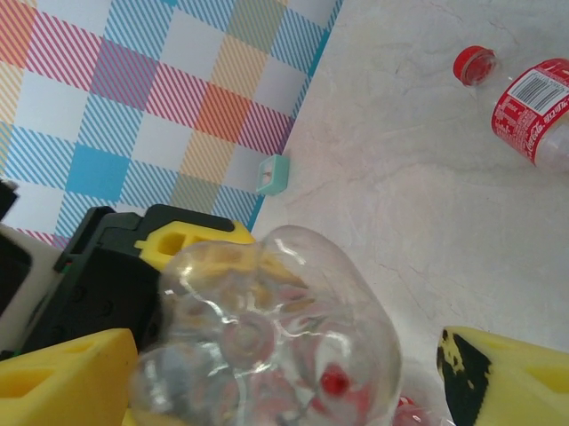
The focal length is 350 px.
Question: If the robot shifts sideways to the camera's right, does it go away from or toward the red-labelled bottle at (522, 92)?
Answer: toward

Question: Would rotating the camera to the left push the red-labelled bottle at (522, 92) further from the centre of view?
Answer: yes

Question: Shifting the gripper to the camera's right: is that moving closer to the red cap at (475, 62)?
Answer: yes

